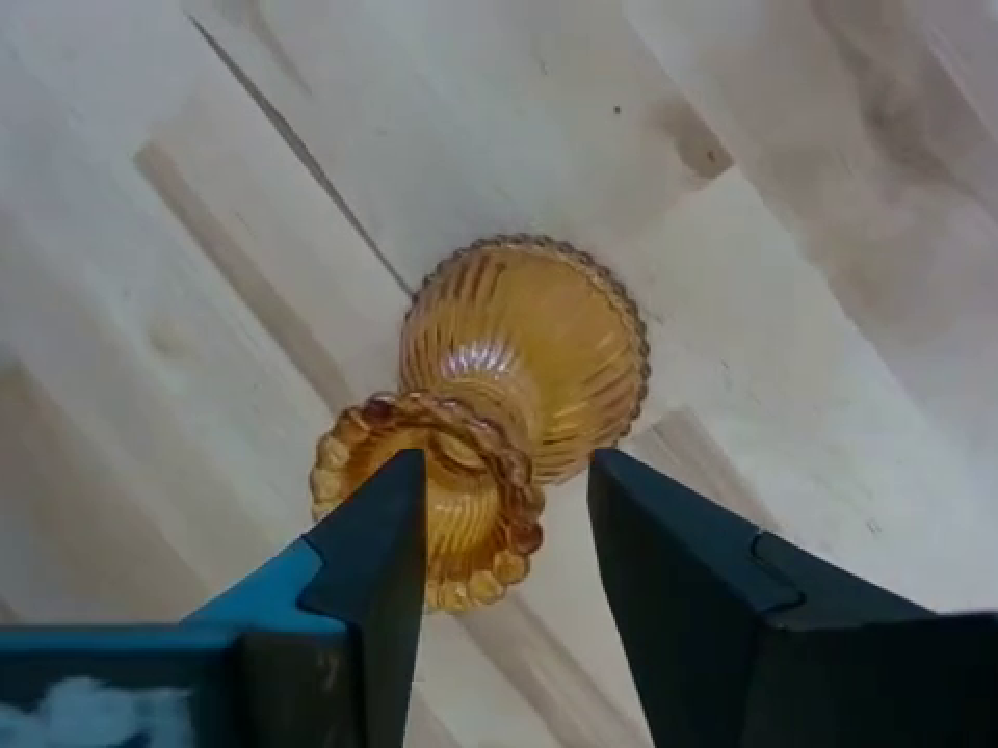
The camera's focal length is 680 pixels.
[INFO] the amber ribbed holder at pixel (524,331) offset above or below gripper aim (wrist camera) (inches): 0.4 up
[INFO] the amber ribbed holder at pixel (524,331) forward separation from the gripper tips along the approach axis (inches): 1.9
